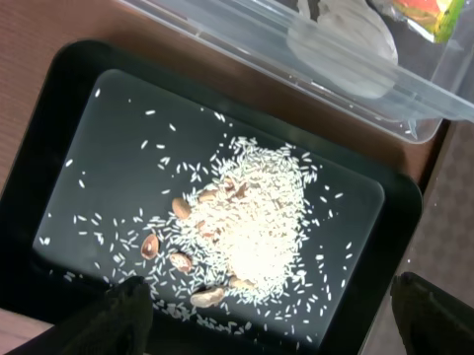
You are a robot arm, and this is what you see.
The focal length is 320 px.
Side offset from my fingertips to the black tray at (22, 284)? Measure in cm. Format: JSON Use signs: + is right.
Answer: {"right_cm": -18.2}
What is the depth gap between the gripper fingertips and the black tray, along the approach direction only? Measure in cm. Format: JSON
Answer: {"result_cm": 10.5}
